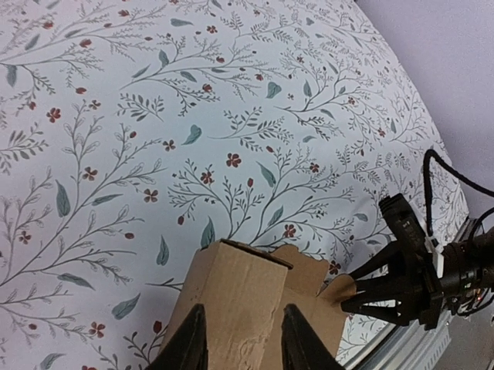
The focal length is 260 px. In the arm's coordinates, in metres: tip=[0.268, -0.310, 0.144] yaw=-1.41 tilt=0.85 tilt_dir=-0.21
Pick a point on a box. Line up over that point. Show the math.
Box: at (244, 285)
Spot straight below the gripper: (211, 303)
Error right in the image ≈ 0.019 m
Error up in the image ≈ 0.010 m
Image right, in the arm's axes = (cos(yaw), sin(yaw)) = (cos(-1.41), sin(-1.41)) = (0.160, -0.987)
Image up, in the arm's axes = (-sin(yaw), cos(yaw)) = (0.987, 0.160)
Move = error right × image right + error up × image up = 0.019 × (0.160, -0.987) + 0.010 × (0.987, 0.160) = (0.013, -0.017) m
Goal = tip + move = (0.268, -0.310) + (0.013, -0.017) = (0.281, -0.327) m
Distance to move = √(0.013² + (-0.017)²) = 0.021 m
Lined up before moving (within 0.02 m)? 0.021 ≥ 0.02, so no
